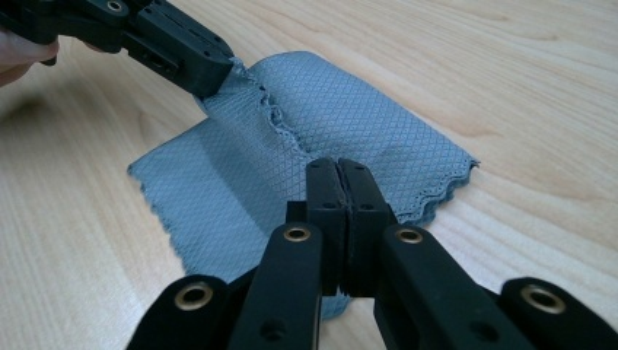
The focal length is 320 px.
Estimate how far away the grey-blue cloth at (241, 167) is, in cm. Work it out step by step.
Real span ≈ 13.2 cm
Edge pixels: (146, 195), (416, 116)
Span in the image = √((416 − 146)² + (195 − 116)²) = 281 px
Depth = focal length × real span / span in the image = 320 × 13.2 / 281 = 15.0 cm
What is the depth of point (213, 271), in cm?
11.8
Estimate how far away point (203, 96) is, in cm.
14.9
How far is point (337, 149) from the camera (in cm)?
12.5
